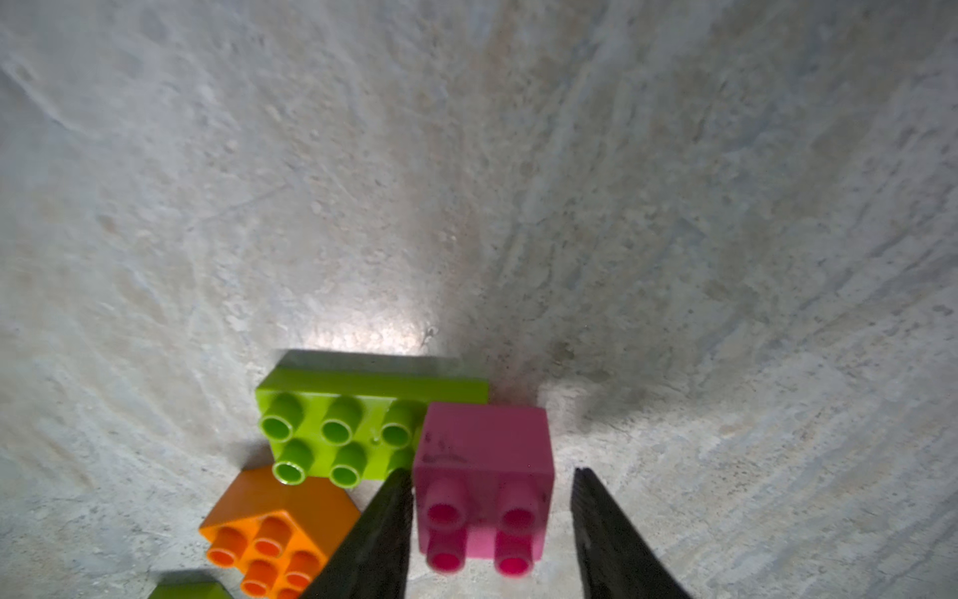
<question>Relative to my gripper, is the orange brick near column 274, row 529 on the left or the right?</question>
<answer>Left.</answer>
